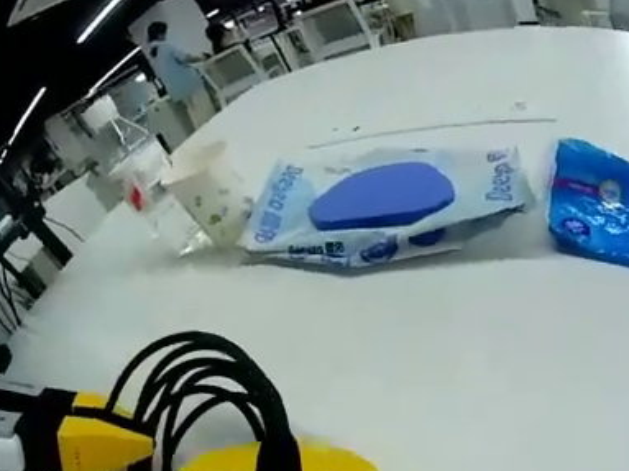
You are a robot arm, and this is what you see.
With 12 o'clock as straight ahead, which is closer to the direction of the paper cup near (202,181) for a viewer at the camera looking where it looks: 3 o'clock or 9 o'clock? Answer: 9 o'clock
Reading the photo right to left like a line of Arabic text, do you come to the paper cup after or before the photo's centre? Answer: after
